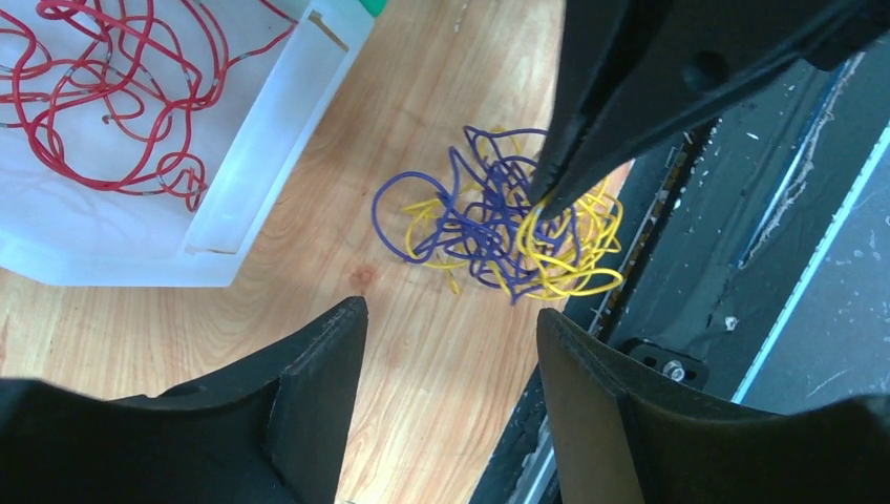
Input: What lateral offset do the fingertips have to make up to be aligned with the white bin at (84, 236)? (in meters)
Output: left 0.111 meters
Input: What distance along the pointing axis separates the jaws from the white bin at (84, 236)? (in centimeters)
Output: 0.8 centimeters
